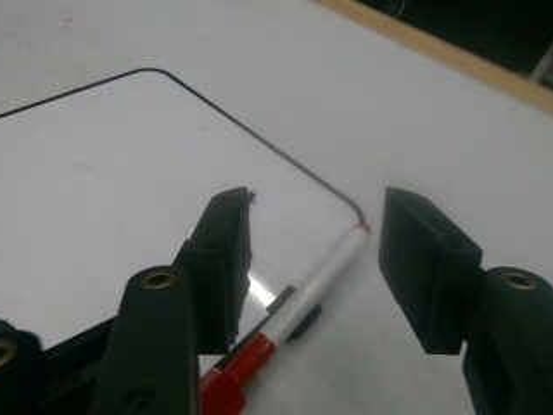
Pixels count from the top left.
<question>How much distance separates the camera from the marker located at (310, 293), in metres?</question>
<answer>0.165 m.</answer>
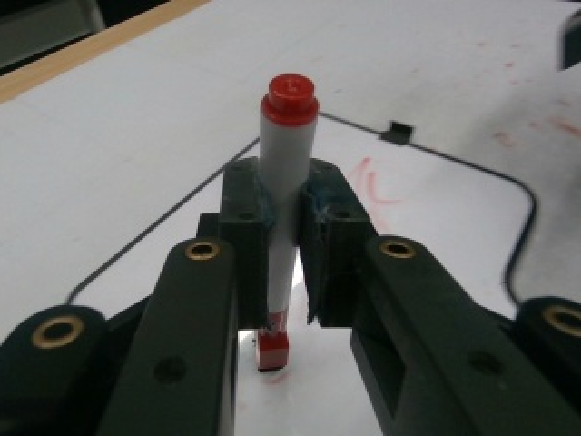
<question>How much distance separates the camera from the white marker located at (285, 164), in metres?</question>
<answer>0.094 m.</answer>
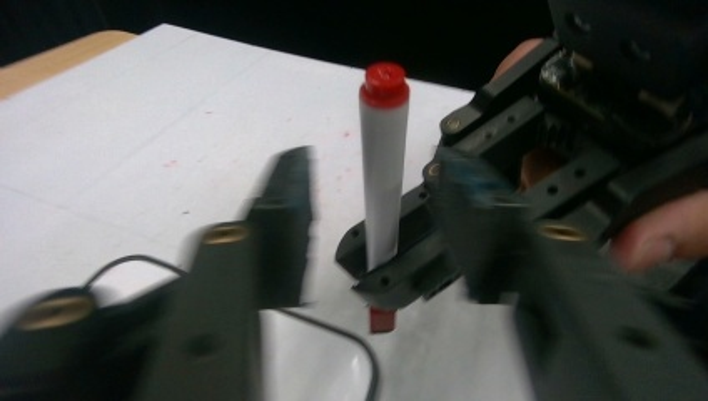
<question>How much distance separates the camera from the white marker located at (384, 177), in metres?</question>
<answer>0.098 m.</answer>
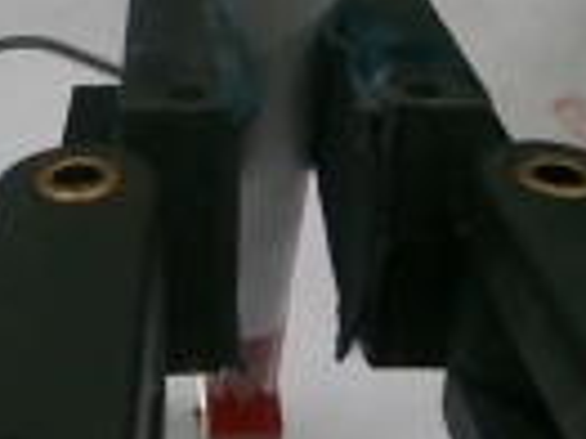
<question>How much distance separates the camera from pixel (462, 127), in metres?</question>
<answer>0.085 m.</answer>
